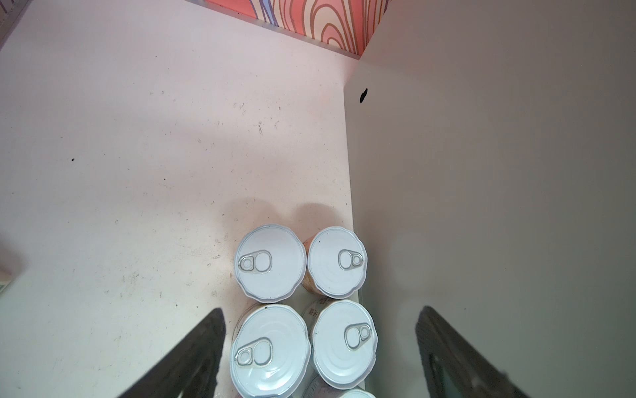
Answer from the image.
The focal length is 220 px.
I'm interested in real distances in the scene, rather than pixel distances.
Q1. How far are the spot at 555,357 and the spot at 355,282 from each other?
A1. The actual distance between the spot at 555,357 and the spot at 355,282 is close to 16.2cm.

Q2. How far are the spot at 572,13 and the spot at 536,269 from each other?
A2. The actual distance between the spot at 572,13 and the spot at 536,269 is close to 13.7cm.

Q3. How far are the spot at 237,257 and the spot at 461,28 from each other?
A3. The actual distance between the spot at 237,257 and the spot at 461,28 is close to 28.3cm.

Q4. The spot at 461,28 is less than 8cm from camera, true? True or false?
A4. False.

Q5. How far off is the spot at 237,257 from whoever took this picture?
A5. The camera is separated from the spot at 237,257 by 22.4cm.

